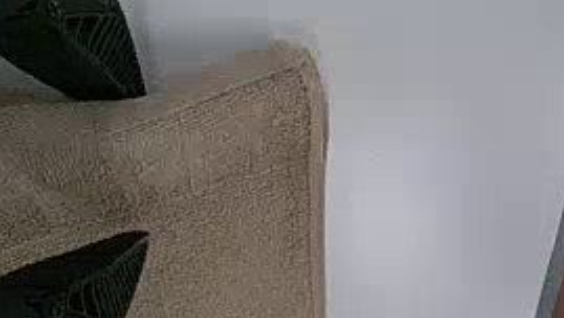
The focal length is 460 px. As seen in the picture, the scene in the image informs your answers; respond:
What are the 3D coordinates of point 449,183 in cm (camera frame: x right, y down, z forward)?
(11.0, 1.6, 28.9)

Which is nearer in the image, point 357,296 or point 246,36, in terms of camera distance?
point 246,36

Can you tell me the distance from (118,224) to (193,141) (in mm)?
48

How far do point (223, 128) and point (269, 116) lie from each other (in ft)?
0.07

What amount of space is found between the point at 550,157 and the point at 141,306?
0.30 meters

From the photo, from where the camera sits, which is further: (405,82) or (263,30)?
(405,82)

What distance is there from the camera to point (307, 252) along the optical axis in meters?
0.26

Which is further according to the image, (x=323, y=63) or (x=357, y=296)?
(x=357, y=296)

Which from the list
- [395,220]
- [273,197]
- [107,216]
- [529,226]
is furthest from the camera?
[529,226]

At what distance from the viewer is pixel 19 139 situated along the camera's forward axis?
0.594 feet

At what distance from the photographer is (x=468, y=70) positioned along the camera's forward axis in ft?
0.85

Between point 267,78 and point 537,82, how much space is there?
7.63 inches

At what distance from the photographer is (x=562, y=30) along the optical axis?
0.921ft

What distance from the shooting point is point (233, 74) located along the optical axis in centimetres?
20.1

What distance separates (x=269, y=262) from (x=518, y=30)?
0.20 metres

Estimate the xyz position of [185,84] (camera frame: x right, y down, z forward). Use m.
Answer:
(-0.041, -0.032, 0.196)

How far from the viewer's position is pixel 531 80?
0.936 ft

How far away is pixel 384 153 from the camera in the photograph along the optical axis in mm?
257

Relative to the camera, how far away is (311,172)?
23.6 cm

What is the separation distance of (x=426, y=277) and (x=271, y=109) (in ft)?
0.60

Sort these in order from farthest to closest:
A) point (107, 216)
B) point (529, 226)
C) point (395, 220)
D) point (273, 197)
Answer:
point (529, 226)
point (395, 220)
point (273, 197)
point (107, 216)

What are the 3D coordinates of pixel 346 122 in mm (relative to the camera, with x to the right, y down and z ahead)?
(34, -19, 238)

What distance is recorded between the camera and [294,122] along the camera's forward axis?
0.729ft
